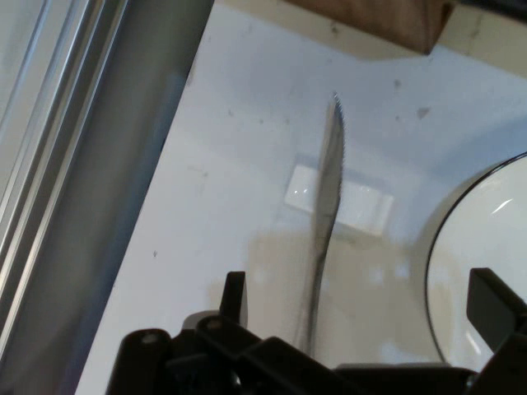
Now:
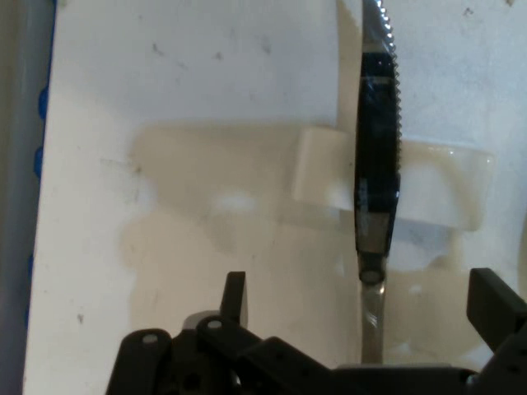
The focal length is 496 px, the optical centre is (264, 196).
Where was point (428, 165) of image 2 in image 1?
[359, 195]
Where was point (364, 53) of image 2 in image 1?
[333, 130]
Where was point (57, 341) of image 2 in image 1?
[139, 265]
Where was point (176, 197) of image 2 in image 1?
[222, 192]
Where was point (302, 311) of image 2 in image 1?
[278, 271]
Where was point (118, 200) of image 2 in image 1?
[192, 189]
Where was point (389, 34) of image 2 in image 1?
[349, 122]
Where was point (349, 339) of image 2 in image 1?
[301, 293]
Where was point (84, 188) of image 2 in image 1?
[176, 180]
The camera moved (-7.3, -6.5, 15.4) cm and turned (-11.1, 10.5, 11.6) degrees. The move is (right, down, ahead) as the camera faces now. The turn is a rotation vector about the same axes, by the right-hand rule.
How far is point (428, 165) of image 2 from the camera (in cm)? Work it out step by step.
In image 1: (359, 195)
Lens distortion: small
Corrected for the turn = (359, 195) rotated by (11.1, -10.5, -11.6) degrees = (256, 89)
Parallax in x = 256 - 428 = -172 px
Pixels from centre = 256 - 264 = -8 px
Depth = (focal length * move right - pixels from centre * move ahead) / parallax = (496 * (-7.3) - (-8) * 15.4) / (-172) = (-3620.8 - (-123.2)) / (-172) = -3497.6 / (-172) = 20.3 cm
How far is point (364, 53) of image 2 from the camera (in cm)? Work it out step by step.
In image 1: (333, 130)
Lens distortion: small
Corrected for the turn = (333, 130) rotated by (11.1, -10.5, -11.6) degrees = (218, 26)
Parallax in x = 218 - 364 = -146 px
Pixels from centre = 218 - 264 = -46 px
Depth = (focal length * move right - pixels from centre * move ahead) / parallax = (496 * (-7.3) - (-46) * 15.4) / (-146) = (-3620.8 - (-708.4)) / (-146) = -2912.4 / (-146) = 19.9 cm
